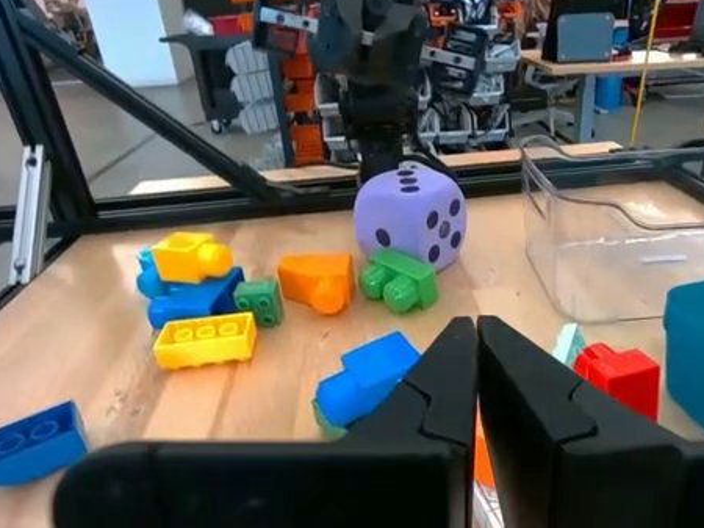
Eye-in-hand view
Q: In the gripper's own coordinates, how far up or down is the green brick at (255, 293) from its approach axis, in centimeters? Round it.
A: down by 11 centimeters
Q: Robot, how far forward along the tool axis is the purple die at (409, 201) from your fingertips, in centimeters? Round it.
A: 32 centimeters
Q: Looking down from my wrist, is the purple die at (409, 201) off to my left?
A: yes
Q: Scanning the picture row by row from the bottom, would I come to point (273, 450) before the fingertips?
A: yes
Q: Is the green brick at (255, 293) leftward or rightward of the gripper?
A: left
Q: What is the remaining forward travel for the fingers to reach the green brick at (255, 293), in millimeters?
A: 259 millimeters
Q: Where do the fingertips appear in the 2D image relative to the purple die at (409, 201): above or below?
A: below
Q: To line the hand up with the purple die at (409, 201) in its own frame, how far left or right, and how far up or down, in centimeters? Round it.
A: left by 2 centimeters; down by 6 centimeters
